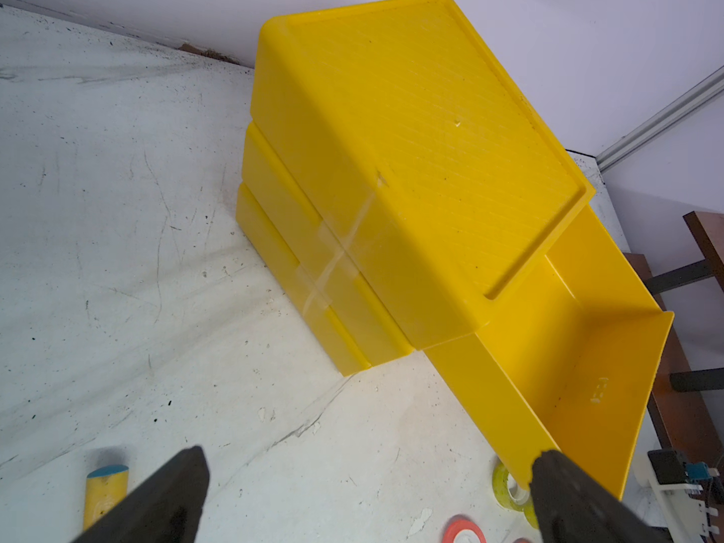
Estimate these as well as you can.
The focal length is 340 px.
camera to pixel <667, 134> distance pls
67.0 centimetres.
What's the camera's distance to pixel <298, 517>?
30.9 centimetres.
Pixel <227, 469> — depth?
30.3 centimetres.
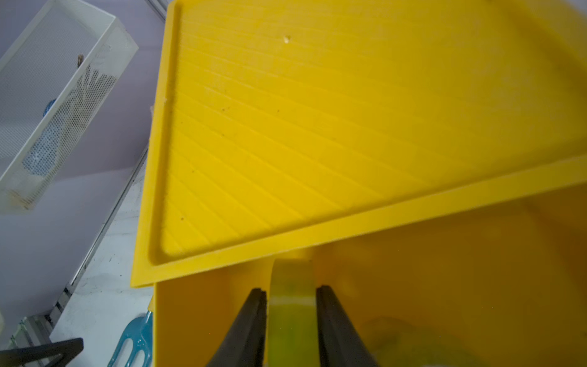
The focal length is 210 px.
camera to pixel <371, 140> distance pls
7.7 centimetres.
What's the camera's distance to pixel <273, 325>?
7.1 centimetres.
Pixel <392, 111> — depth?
7.7 centimetres.
